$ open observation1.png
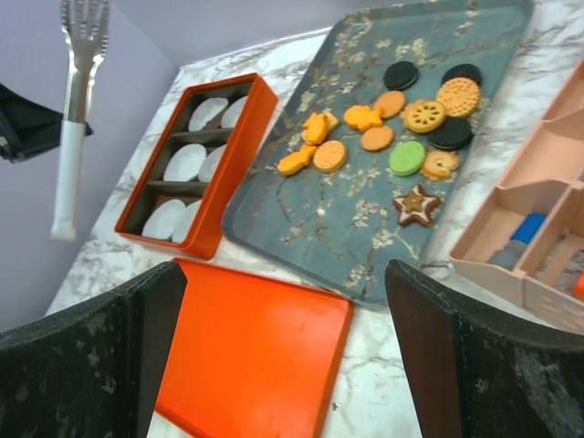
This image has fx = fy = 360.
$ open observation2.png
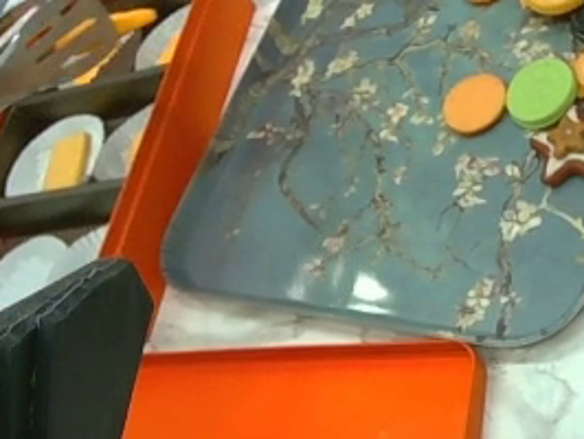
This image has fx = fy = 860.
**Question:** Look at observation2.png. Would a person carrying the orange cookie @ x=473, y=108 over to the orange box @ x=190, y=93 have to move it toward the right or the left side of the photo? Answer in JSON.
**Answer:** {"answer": "left"}

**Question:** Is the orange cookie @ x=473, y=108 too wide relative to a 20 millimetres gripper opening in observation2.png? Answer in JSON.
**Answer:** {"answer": true}

